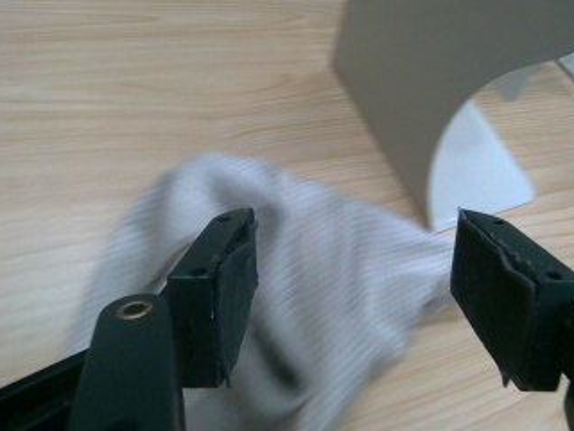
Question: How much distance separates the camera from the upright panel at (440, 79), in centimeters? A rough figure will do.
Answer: 17

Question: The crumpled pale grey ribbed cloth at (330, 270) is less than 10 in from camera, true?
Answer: yes

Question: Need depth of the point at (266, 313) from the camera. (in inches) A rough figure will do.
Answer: 7

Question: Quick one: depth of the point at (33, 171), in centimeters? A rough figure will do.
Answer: 19

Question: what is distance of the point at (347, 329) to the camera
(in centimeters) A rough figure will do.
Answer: 17

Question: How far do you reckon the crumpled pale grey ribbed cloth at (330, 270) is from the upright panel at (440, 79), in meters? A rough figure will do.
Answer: 0.10

